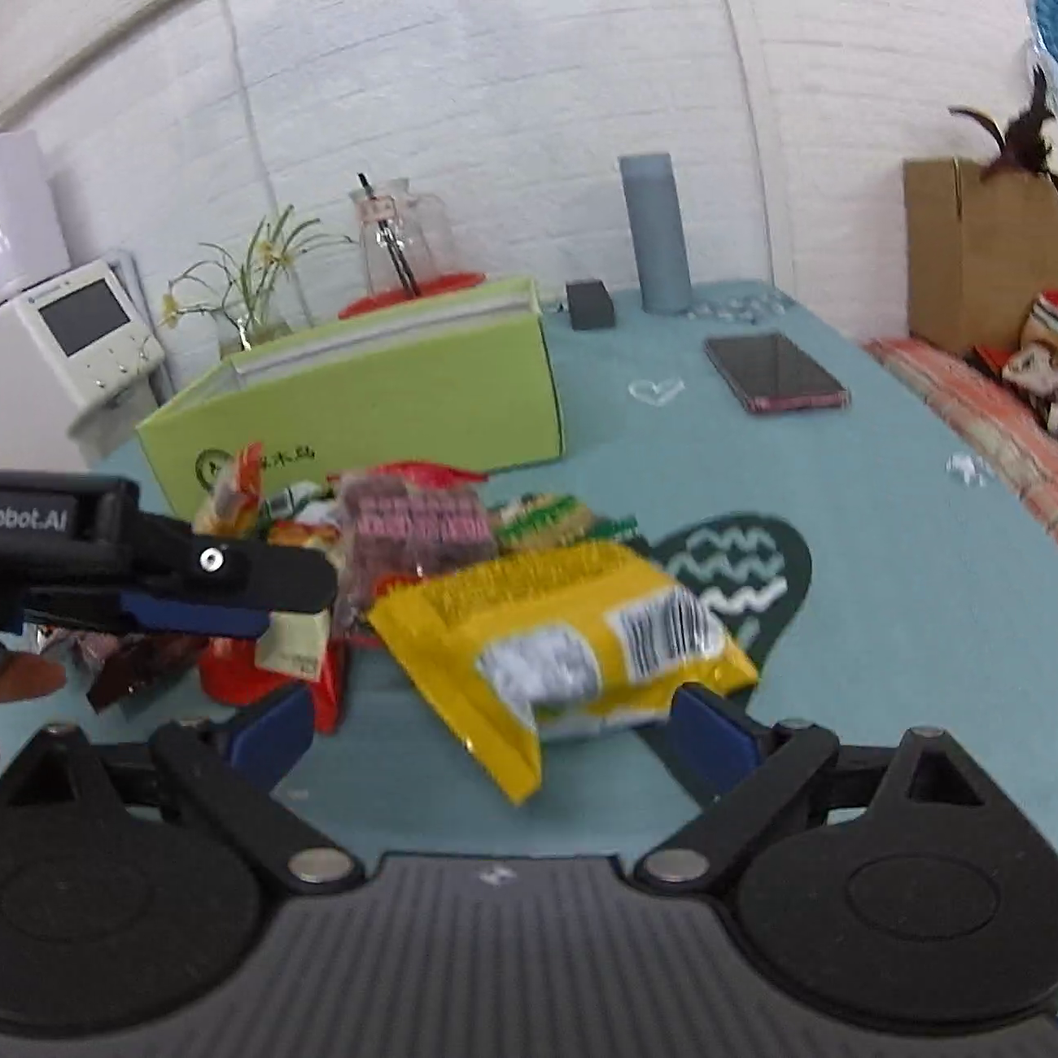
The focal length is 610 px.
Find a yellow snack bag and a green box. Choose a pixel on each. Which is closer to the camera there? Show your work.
Yellow snack bag: at (525, 648), depth: about 17.1 cm
Green box: at (448, 380), depth: about 33.8 cm
Comparison: 17.1 < 33.8
Answer: yellow snack bag
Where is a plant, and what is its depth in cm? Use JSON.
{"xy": [240, 288], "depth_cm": 71.1}
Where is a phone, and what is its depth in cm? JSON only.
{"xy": [769, 373], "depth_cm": 39.3}
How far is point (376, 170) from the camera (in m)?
0.70
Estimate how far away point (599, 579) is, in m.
0.20
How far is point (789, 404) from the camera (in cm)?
35.3
